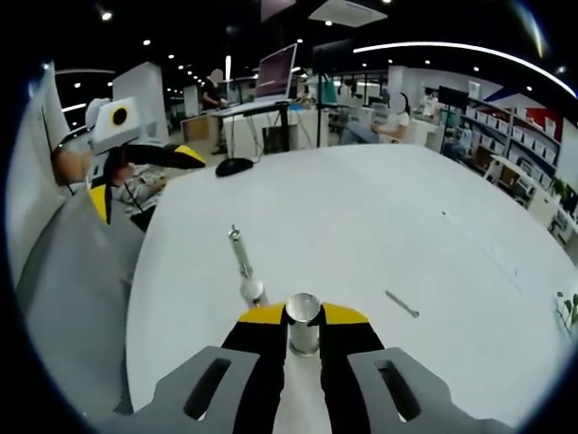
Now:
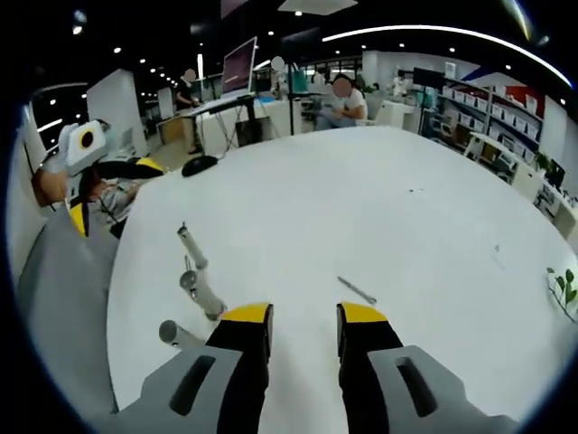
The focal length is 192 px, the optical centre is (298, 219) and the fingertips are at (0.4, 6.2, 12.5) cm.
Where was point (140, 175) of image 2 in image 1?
[176, 164]
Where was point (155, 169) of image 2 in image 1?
[195, 159]
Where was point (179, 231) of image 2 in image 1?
[230, 235]
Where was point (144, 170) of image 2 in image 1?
[182, 159]
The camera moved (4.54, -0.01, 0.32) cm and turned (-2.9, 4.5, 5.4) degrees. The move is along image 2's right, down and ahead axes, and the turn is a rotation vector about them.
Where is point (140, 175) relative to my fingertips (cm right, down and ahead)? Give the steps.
Match in image 1: (176, 164)
Lens distortion: too large to triangulate
Depth by eye ≈ 19.2 cm
Right of the camera ≈ -21.9 cm
Down from the camera ≈ -6.1 cm
Offset = (right, down, depth) − fingertips = (-21.9, -6.1, 19.2) − (0.4, 6.2, 12.5) = (-22.3, -12.3, 6.7) cm
Between the fingers? no
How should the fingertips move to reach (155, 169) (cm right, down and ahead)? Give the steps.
Match in image 1: (195, 159)
Lens distortion: too large to triangulate
Depth by eye ≈ 19.6 cm
Right of the camera ≈ -19.1 cm
Down from the camera ≈ -6.7 cm
Offset = (right, down, depth) − fingertips = (-19.1, -6.7, 19.6) − (0.4, 6.2, 12.5) = (-19.5, -12.9, 7.1) cm
Between the fingers? no
